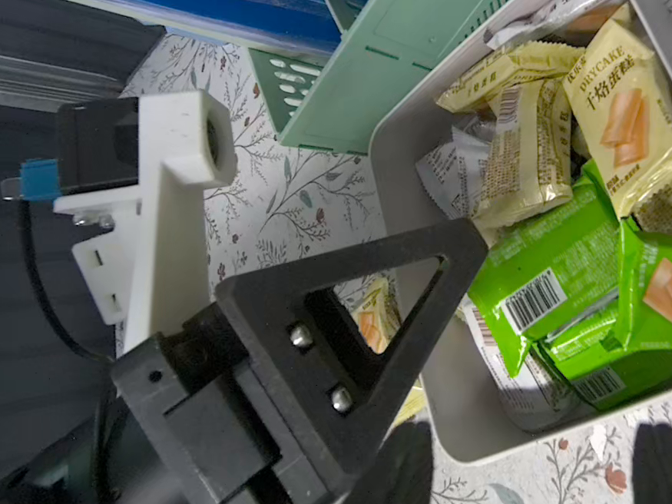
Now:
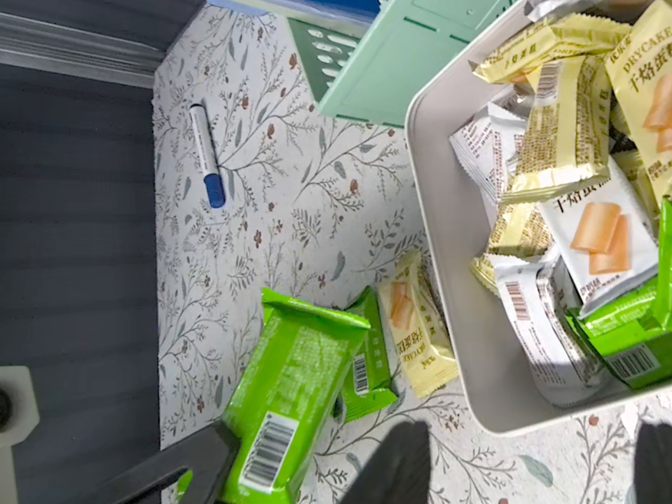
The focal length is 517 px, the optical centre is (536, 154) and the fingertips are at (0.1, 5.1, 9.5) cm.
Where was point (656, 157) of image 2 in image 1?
[613, 172]
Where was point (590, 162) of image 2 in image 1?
[553, 183]
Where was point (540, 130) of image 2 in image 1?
[502, 154]
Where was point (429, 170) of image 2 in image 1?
[394, 196]
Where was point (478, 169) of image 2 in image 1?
[443, 195]
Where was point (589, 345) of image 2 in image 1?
[555, 369]
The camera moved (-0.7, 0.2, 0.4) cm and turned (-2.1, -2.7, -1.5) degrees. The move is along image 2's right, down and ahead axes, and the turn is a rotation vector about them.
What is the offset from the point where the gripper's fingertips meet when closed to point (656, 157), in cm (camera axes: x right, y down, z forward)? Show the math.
Same point in image 1: (613, 172)
Lens distortion: small
Without the rotation = (613, 172) rotated by (2.1, 2.7, 1.5) degrees = (638, 155)
Parallax in x = 638 - 656 = -18 px
Pixels from centre = 638 - 536 = 102 px
Depth = (focal length × move right - pixels from centre × move ahead) / parallax = (517 × (-0.7) - 102 × 0.4) / (-18) = (-361.9 - 40.8) / (-18) = -402.7 / (-18) = 22.4 cm
Right of the camera = (x - centre x) × depth / focal length = (656 - 536) × 22.4 / 517 = 5.2 cm
Down from the camera = (y - centre y) × depth / focal length = (157 - 154) × 22.4 / 517 = 0.1 cm
From the fingertips = (right, down, depth) - fingertips = (5.2, 0.1, 22.4) - (0.1, 5.1, 9.5) = (5.1, -5.0, 12.9) cm
Between the fingers? no
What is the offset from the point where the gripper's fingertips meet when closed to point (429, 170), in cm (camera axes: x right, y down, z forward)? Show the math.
Same point in image 1: (394, 196)
Lens distortion: small
Without the rotation = (394, 196) rotated by (2.1, 2.7, 1.5) degrees = (419, 173)
Parallax in x = 419 - 429 = -10 px
Pixels from centre = 419 - 536 = -117 px
Depth = (focal length × move right - pixels from centre × move ahead) / parallax = (517 × (-0.7) - (-117) × 0.4) / (-10) = (-361.9 - (-46.8)) / (-10) = -315.1 / (-10) = 31.5 cm
Right of the camera = (x - centre x) × depth / focal length = (429 - 536) × 31.5 / 517 = -6.5 cm
Down from the camera = (y - centre y) × depth / focal length = (170 - 154) × 31.5 / 517 = 1.0 cm
From the fingertips = (right, down, depth) - fingertips = (-6.5, 1.0, 31.5) - (0.1, 5.1, 9.5) = (-6.6, -4.1, 22.0) cm
Between the fingers? no
